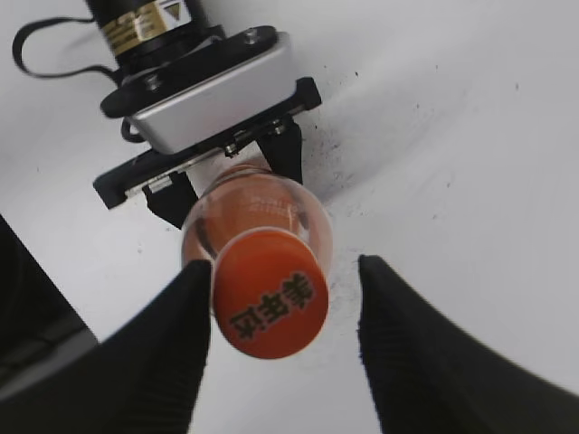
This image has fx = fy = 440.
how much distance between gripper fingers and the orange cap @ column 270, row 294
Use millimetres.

12 millimeters.

